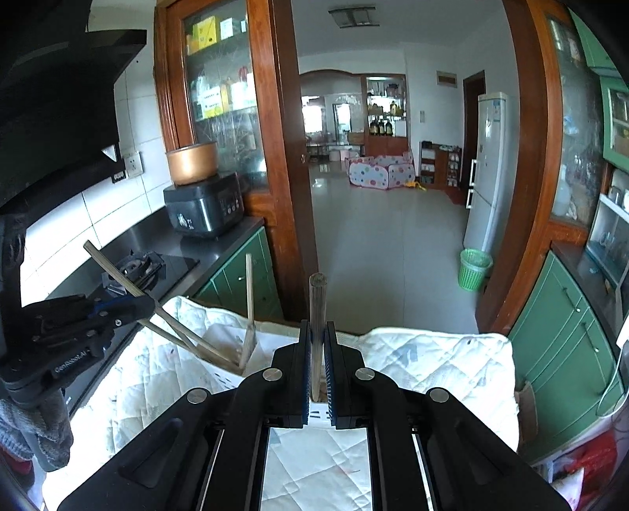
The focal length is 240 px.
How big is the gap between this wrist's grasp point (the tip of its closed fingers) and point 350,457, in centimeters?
26.0

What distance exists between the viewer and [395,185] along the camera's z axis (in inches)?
142.20

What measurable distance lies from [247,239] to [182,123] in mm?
700

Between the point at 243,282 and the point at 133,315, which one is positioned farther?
the point at 243,282

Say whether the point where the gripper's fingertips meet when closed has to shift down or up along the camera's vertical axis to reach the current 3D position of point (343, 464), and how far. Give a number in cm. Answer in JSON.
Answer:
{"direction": "down", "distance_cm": 22.9}

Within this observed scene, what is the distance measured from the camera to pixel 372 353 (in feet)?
1.270

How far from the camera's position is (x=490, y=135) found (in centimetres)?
121.1

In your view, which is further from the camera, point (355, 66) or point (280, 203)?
point (355, 66)

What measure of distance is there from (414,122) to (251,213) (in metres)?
3.677

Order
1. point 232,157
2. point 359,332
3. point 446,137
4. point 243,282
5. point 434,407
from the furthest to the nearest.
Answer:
1. point 446,137
2. point 359,332
3. point 232,157
4. point 243,282
5. point 434,407

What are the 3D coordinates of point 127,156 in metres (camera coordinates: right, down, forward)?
(-0.835, -0.501, 0.763)

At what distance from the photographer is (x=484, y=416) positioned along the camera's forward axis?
0.815ft

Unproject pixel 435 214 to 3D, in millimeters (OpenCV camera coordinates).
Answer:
(1547, -673, 2743)

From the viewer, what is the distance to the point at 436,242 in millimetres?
2208

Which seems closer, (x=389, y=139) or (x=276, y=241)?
(x=276, y=241)

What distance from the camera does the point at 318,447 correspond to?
0.892 ft

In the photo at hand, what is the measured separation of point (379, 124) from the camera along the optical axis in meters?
3.916

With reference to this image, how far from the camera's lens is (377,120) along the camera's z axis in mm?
3890

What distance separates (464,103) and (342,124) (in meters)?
2.421

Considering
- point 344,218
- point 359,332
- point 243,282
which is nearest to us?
point 243,282

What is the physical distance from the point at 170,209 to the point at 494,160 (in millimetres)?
1966

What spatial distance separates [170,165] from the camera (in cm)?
76.4

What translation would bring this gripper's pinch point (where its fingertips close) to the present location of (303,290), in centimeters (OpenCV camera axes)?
(-5.4, 8.3, 114.1)

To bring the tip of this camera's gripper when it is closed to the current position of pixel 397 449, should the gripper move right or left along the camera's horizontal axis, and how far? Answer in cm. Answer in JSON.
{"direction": "right", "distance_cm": 2.1}

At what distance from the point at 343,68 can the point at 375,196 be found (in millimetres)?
2647

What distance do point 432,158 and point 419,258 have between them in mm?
2491

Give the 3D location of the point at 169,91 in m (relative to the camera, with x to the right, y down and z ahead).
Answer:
(-0.707, -0.865, 0.791)
